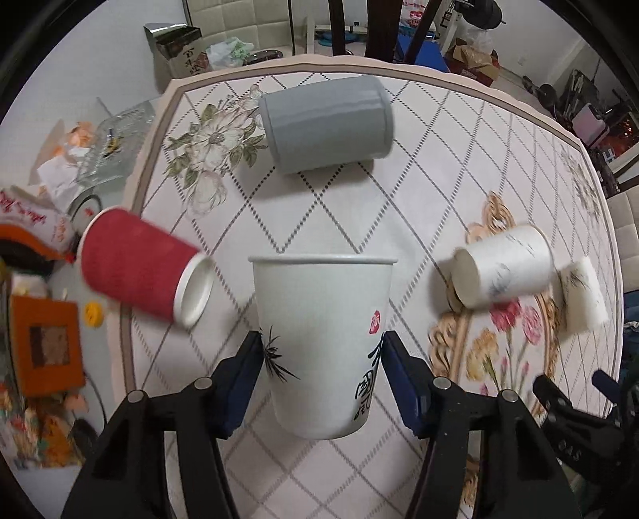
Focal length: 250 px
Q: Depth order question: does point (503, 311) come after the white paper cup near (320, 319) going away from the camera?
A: yes
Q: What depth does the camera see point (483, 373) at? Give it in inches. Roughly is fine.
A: The depth is 8 in.
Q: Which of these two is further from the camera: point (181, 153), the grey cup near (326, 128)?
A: Point (181, 153) is further away.
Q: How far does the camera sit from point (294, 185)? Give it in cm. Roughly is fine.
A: Estimated at 23 cm.
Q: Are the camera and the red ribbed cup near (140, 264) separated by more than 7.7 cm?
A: yes
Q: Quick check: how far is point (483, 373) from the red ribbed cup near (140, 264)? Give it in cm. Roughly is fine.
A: Best guess: 32 cm.
